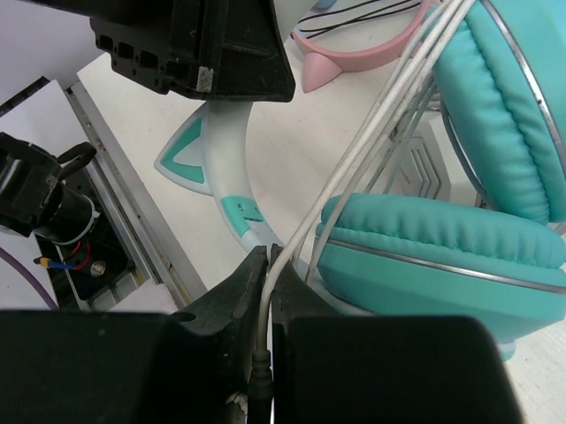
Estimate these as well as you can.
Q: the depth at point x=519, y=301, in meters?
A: Depth: 0.105 m.
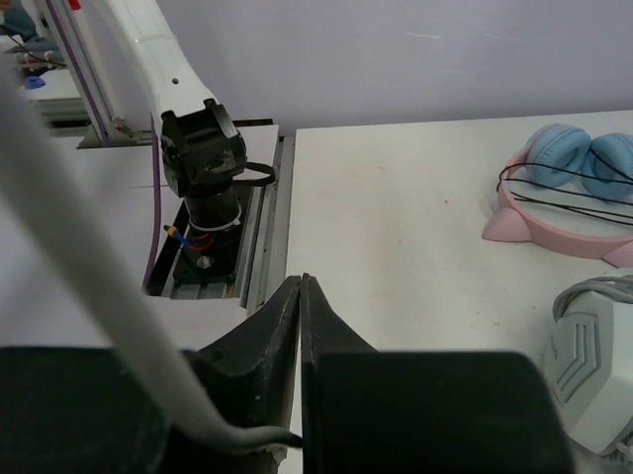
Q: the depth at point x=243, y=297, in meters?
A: Depth: 0.412 m.
